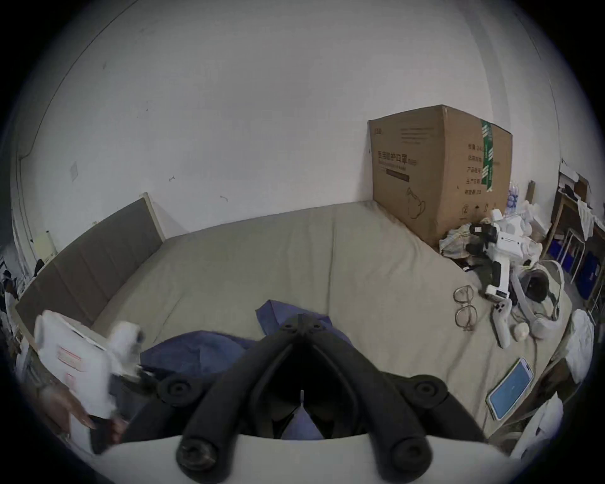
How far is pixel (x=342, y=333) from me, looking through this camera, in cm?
34.3 centimeters
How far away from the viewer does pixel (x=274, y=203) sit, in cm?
105.6 centimeters
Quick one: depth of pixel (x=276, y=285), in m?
0.514 meters
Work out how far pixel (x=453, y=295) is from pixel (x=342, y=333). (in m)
0.323 meters
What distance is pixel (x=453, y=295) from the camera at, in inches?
13.9 inches
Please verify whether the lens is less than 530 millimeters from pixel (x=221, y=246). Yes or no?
no
